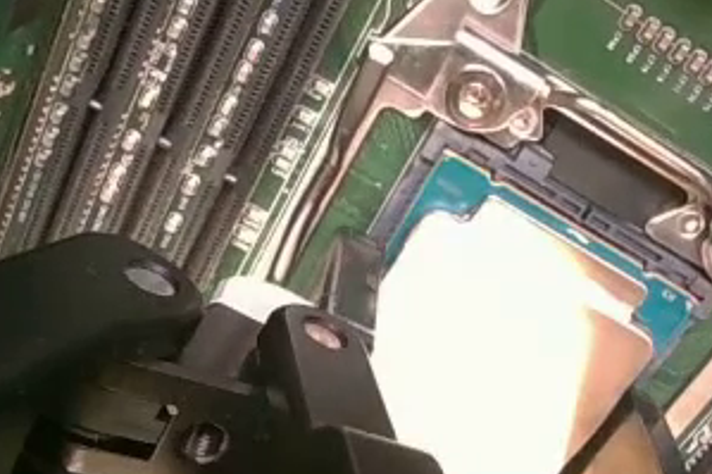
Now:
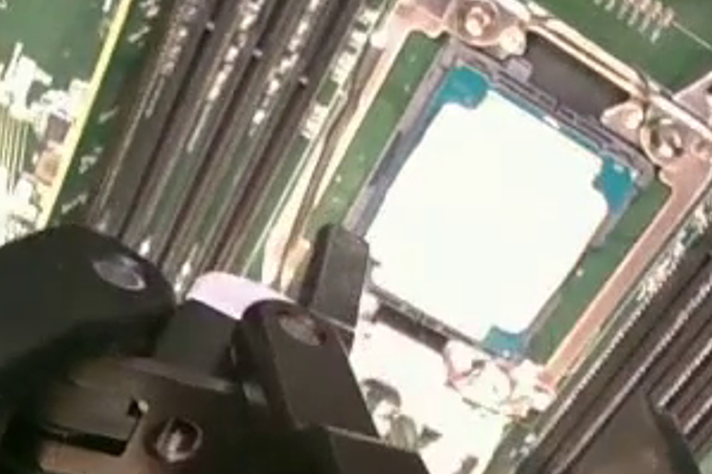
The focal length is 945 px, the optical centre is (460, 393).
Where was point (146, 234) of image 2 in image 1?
hidden
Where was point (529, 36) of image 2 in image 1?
[549, 117]
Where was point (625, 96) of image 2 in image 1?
[681, 197]
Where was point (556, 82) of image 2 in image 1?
[585, 179]
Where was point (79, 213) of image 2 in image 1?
out of view
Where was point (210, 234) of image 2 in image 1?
hidden
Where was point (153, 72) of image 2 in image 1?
[23, 164]
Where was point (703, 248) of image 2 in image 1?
out of view
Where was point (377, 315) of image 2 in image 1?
out of view
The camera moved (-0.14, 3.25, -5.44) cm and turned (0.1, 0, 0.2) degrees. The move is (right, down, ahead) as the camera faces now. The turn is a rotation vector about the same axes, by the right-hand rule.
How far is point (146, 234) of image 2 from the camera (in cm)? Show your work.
In image 1: hidden, so can't triangulate
Depth by eye: about 20.8 cm
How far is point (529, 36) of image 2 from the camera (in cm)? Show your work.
In image 1: (549, 117)
Lens distortion: small
Corrected for the turn = (549, 117) rotated by (-0.1, 0, -0.2) degrees = (548, 118)
Disparity in y = 118 - 36 = 82 px
Pixels from centre = 118 - 393 = -275 px
Depth = (focal length * move down - pixels from centre * move ahead) / disparity = (945 * 3.25 - (-275) * (-5.44)) / 82 = (3071.25 - 1496) / 82 = 1575.25 / 82 = 19.2 cm
